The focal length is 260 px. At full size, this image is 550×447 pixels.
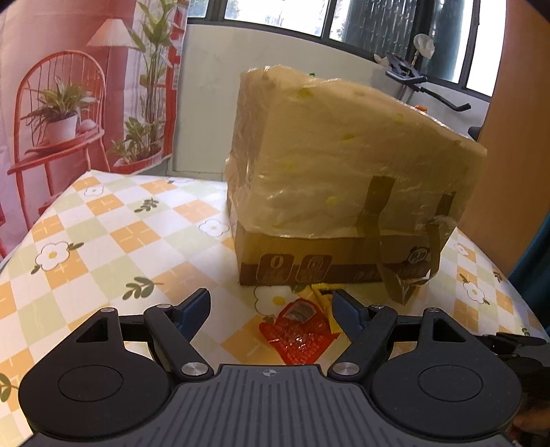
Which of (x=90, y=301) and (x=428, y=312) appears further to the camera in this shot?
(x=90, y=301)

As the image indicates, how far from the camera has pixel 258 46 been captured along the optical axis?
49.64 inches

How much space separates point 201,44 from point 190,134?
59.6cm

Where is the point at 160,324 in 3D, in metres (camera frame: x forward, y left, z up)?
(0.082, 0.039, -0.033)

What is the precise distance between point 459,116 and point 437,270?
1341mm

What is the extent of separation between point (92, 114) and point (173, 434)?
1.087 metres

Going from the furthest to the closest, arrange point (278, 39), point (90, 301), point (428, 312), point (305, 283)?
point (278, 39)
point (305, 283)
point (90, 301)
point (428, 312)

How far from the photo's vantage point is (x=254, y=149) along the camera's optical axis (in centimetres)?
21.3

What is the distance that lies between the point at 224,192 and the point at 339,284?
263 mm

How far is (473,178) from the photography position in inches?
9.82

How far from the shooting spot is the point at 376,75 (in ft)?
4.711

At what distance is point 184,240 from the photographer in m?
0.333

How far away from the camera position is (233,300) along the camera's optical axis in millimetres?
270

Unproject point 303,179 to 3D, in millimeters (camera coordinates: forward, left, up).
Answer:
(212, -29, 44)

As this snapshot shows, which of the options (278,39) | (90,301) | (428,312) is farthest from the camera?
(278,39)

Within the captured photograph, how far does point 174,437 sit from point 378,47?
2153 mm

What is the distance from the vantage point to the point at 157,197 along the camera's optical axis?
40.7cm

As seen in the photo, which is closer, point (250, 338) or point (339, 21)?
point (250, 338)

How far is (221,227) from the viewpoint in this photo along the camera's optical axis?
37.3 cm

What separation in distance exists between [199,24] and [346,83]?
153.7 cm

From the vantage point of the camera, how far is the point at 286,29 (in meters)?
1.285

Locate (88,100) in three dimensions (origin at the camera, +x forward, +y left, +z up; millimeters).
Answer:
(694, 676, 492)
